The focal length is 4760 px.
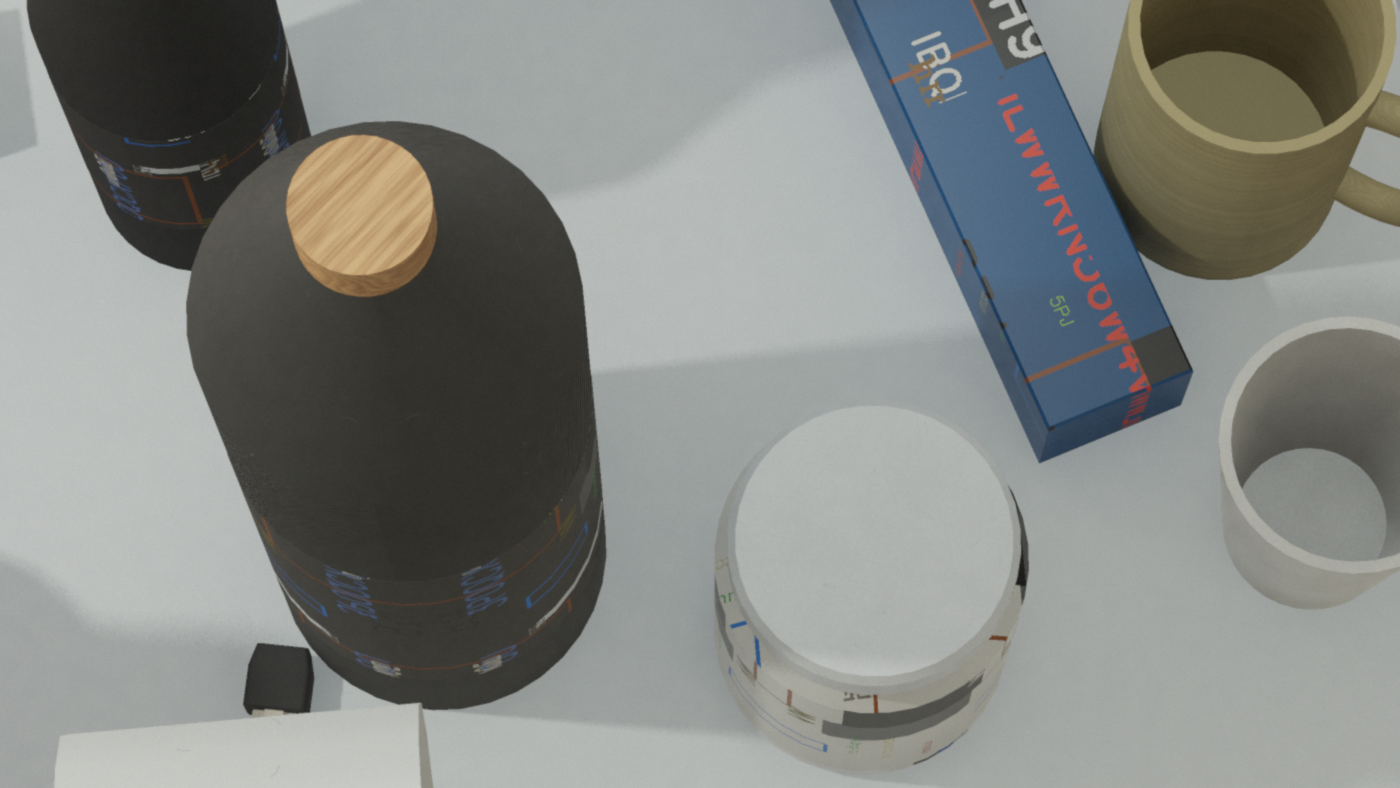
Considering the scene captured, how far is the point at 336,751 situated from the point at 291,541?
0.162 meters

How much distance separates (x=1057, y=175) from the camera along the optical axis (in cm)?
126.3

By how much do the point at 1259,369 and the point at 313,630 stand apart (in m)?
0.250

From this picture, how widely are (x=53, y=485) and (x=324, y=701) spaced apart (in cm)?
9.5

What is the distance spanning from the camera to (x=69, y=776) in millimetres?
954

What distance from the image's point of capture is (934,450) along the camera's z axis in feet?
3.833

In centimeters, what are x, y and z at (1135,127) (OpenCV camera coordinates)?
(11.2, -6.8, 122.1)

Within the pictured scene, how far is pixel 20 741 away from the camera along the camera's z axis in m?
1.261

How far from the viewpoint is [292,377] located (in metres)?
1.017

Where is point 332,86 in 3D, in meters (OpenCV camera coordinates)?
(-0.101, -0.085, 1.308)

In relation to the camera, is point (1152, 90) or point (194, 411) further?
point (194, 411)

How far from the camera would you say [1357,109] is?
1188 millimetres

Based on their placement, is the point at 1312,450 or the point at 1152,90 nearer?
the point at 1152,90

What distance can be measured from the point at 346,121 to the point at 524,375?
28.9 cm

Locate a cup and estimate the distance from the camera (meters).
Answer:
(1315, 463), 1.276 meters

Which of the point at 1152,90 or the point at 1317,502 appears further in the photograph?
the point at 1317,502

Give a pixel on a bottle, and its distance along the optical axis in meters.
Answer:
[408, 407], 1.017 meters

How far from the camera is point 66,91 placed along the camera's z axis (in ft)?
3.843

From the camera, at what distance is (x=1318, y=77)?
4.214 feet
